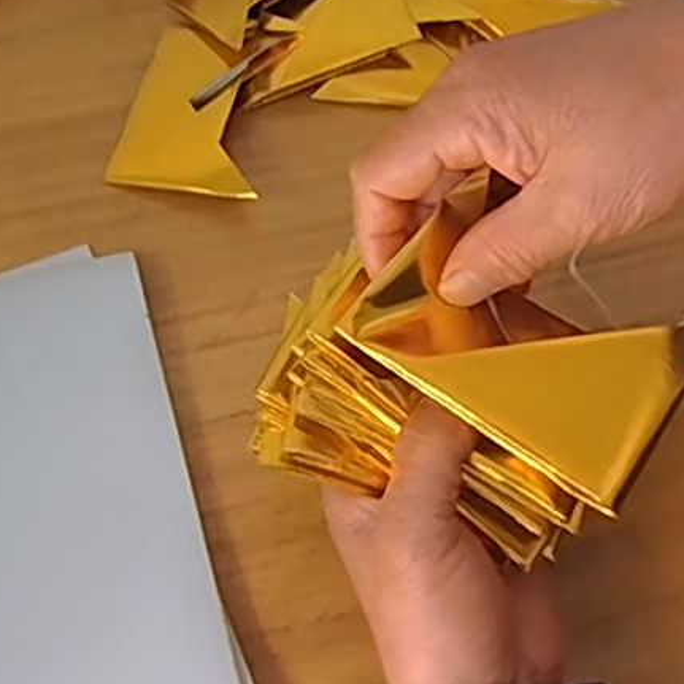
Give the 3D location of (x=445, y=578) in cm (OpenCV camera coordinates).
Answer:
(2.9, 6.6, 26.2)

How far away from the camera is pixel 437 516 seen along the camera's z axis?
0.868 feet

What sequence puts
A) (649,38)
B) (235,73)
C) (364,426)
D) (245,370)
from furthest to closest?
(235,73) > (245,370) > (364,426) > (649,38)

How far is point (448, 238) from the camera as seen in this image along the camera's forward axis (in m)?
0.294

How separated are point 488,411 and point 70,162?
0.253 meters

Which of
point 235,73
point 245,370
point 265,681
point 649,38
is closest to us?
point 649,38

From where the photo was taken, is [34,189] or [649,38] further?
[34,189]

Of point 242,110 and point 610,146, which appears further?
point 242,110

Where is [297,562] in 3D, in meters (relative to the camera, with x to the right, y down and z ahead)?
(-0.017, 0.082, 0.346)

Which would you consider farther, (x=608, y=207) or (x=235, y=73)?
(x=235, y=73)

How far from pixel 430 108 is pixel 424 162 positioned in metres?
0.015

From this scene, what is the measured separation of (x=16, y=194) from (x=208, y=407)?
0.141m

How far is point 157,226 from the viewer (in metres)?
0.411

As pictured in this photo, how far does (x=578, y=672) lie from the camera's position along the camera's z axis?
33.7cm

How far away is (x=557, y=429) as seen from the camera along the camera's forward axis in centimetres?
27.3

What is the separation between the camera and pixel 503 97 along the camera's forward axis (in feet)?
0.813

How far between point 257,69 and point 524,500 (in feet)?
0.841

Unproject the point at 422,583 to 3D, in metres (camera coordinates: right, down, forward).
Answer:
(0.023, 0.068, 0.262)

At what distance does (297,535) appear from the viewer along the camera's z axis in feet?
1.153

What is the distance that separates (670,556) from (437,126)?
0.647 ft

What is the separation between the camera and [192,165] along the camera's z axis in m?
0.413

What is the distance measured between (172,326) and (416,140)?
0.167 meters

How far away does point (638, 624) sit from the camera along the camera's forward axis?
342mm
